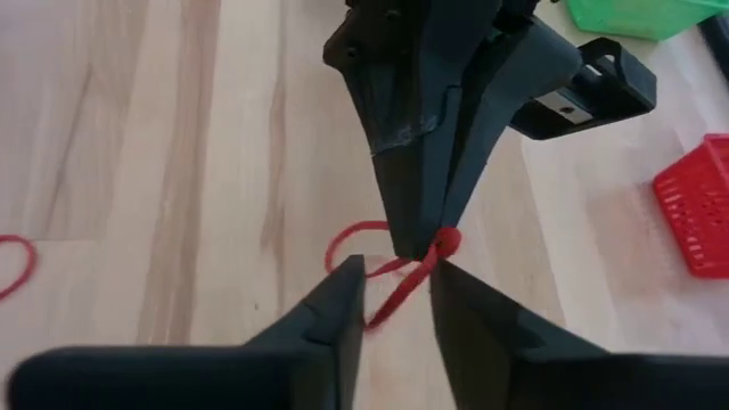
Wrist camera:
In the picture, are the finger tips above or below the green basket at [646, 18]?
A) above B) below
B
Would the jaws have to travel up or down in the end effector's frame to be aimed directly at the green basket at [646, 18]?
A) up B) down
A
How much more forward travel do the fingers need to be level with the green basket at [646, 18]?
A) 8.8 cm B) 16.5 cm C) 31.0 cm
C
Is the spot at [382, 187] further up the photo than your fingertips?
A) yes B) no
A
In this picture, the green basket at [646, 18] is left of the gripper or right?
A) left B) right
B
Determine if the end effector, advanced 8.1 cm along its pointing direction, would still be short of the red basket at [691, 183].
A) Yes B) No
A
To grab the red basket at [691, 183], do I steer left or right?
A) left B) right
B
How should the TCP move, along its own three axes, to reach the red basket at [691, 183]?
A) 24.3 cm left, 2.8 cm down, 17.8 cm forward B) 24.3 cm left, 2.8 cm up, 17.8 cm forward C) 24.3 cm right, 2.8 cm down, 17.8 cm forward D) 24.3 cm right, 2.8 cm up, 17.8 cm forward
C
